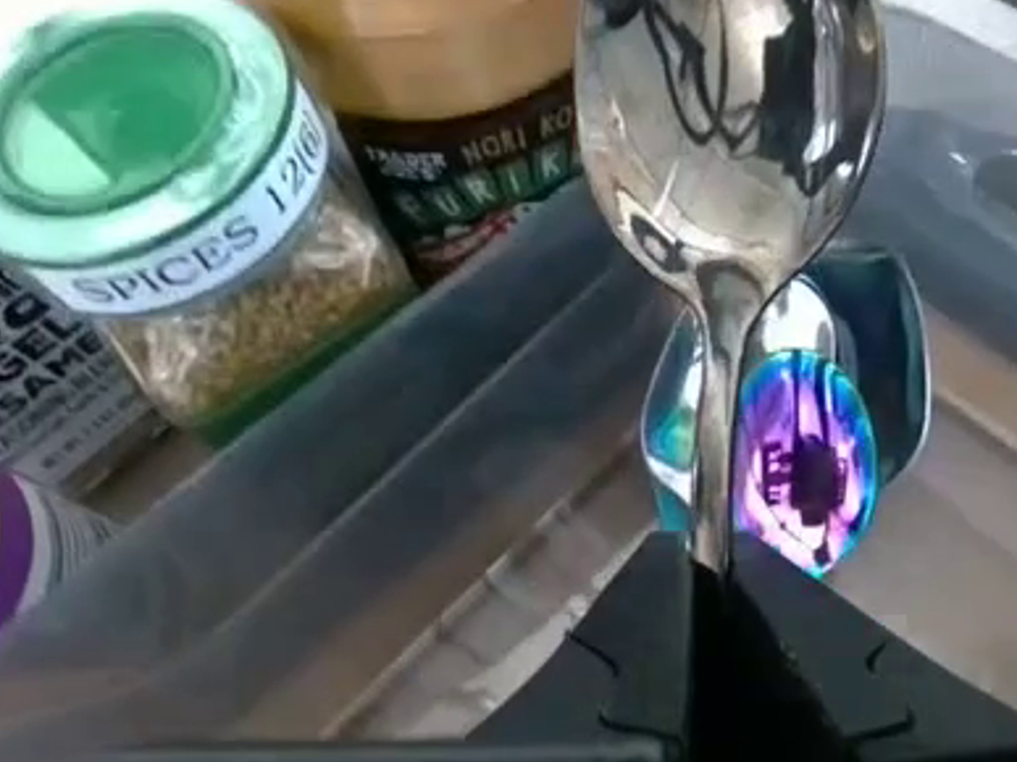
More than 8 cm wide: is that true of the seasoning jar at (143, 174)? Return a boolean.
false
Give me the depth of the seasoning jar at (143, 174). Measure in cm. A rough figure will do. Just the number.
10
